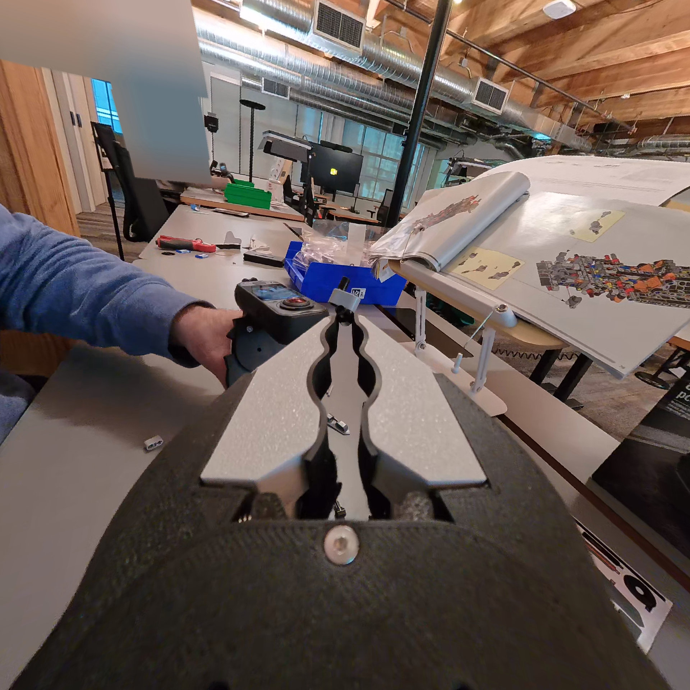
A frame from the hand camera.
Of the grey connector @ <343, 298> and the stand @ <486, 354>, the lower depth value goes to the grey connector.
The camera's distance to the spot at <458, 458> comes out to 6.8 cm.
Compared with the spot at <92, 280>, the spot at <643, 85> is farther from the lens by 382.0 cm.
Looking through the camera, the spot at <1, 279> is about 31.3 cm away.
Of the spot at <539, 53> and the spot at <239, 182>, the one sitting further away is the spot at <539, 53>.
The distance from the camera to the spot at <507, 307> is 33.3 cm.
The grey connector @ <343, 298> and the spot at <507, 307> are 26.2 cm apart.
